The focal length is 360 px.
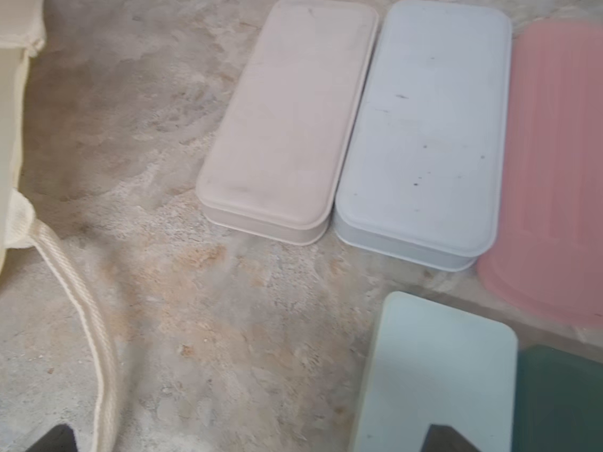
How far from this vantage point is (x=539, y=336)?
221mm

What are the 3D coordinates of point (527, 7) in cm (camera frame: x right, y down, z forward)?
(19.2, -17.7, 34.7)

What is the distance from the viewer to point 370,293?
0.229 m

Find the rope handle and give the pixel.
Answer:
[84,295]

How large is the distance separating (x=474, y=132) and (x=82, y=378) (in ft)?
0.940

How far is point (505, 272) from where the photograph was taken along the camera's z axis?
223 millimetres

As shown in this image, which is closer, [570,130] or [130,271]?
[130,271]

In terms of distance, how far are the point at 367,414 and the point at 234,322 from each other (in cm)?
8.8

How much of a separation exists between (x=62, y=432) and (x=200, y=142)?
0.762 feet

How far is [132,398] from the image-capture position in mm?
197

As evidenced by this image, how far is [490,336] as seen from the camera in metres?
0.200

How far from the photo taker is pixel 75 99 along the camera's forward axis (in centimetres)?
30.6

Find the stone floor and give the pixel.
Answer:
(173,241)

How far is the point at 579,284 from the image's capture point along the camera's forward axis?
0.718 ft

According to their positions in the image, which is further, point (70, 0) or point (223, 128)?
point (70, 0)

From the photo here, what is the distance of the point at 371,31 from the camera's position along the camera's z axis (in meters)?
0.301

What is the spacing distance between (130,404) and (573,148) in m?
0.317

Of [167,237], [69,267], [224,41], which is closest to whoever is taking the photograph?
[69,267]

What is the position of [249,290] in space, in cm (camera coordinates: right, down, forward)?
(-3.5, 3.9, 22.8)
